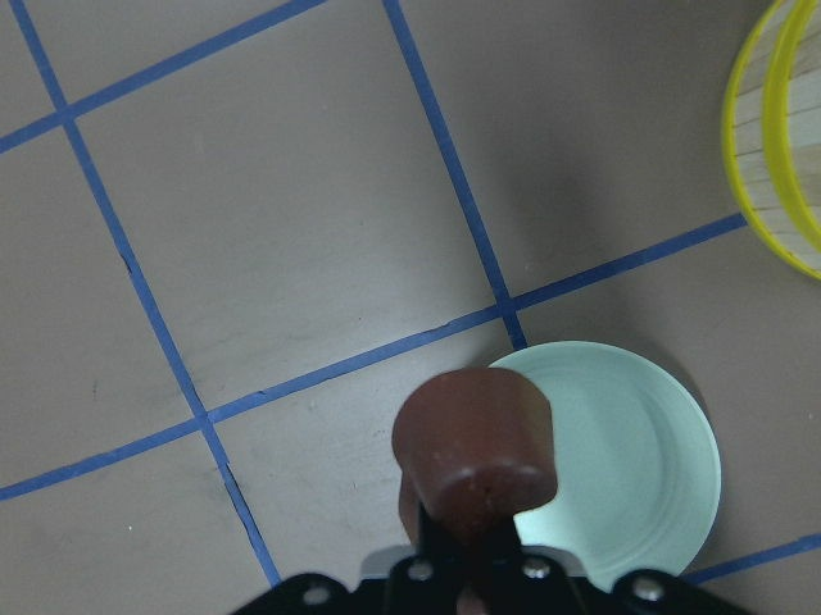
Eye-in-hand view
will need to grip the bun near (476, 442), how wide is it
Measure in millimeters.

Approximately 41 millimeters

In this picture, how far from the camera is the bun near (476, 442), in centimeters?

Approximately 13.9 centimeters

